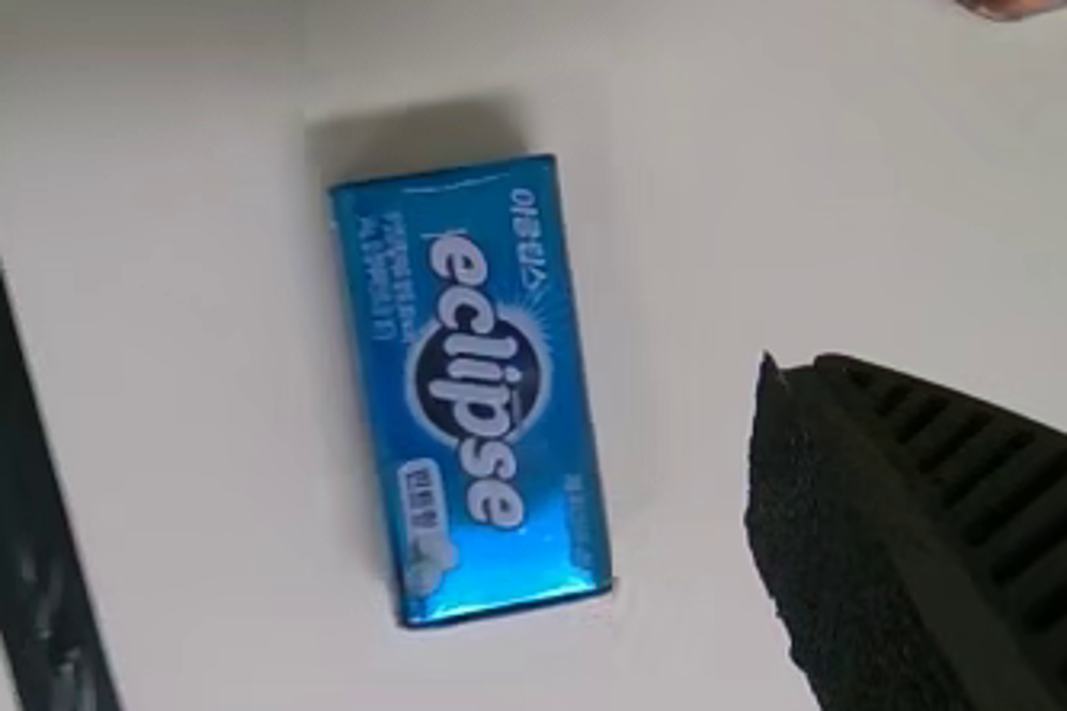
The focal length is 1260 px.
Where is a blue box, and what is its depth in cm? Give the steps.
Pixel: (453, 254)
Opposite edges: (440, 170), (510, 610)
Size in pixels = √((510 − 440)² + (610 − 170)²) = 446 px
Real size ≈ 7.4 cm
Distance = focal length × real size / size in pixels = 1260 × 7.4 / 446 = 20.9 cm
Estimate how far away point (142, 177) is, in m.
0.226
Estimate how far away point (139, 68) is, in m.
0.225
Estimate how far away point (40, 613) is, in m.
0.231
